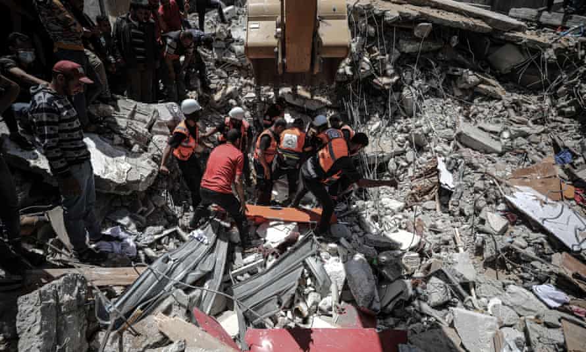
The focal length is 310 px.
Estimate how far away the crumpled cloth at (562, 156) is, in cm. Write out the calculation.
Edge pixels: (554, 156), (573, 156)
Physical size ~ 32.4 cm
Apparent size = 573 - 554 = 19 px
Depth = focal length * physical size / apparent size = 310 * 32.4 / 19 = 528.6 cm
